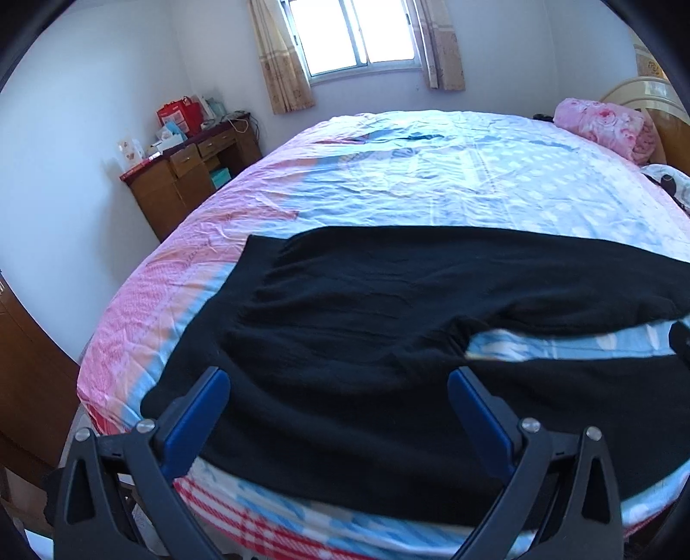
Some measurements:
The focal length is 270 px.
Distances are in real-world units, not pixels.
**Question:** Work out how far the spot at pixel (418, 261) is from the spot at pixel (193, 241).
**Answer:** Approximately 358mm.

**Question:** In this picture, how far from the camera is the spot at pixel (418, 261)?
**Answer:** Approximately 271mm.

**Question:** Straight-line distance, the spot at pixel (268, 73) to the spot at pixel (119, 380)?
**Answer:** Approximately 2394mm.

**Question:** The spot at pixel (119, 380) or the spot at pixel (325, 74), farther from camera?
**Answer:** The spot at pixel (325, 74).

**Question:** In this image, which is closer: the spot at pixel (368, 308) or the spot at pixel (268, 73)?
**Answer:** The spot at pixel (368, 308).

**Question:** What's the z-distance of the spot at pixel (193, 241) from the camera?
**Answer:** Approximately 397mm.

